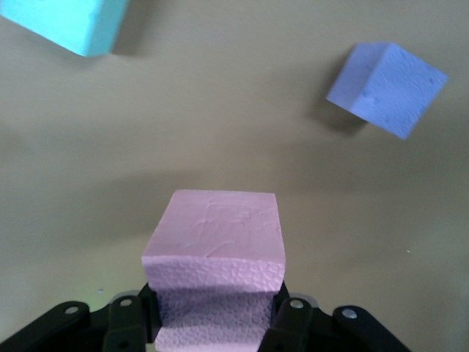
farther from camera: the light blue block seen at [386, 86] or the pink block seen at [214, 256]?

the light blue block

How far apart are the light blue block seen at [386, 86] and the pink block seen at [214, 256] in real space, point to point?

20.2 centimetres

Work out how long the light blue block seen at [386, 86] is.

8.3 centimetres

